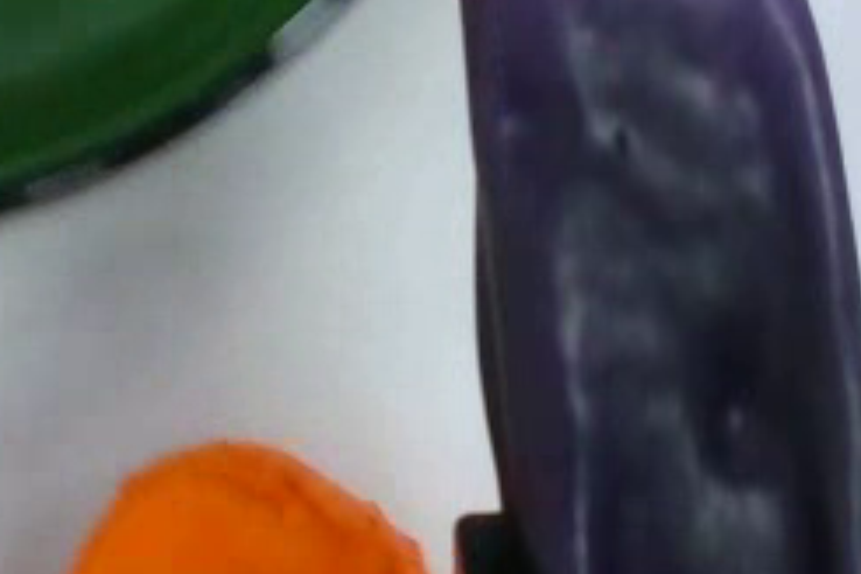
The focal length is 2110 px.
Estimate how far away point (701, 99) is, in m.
0.162
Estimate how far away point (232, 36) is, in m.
0.323
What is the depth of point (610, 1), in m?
0.163
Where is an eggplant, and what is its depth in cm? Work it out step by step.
Pixel: (673, 355)
Edge pixels: (477, 270), (849, 228)
Apparent size = sqrt((849 - 477)^2 + (270 - 228)^2) = 374 px
Actual size ≈ 2.9 cm
Depth = focal length * actual size / apparent size = 2110 * 2.9 / 374 = 16.4 cm
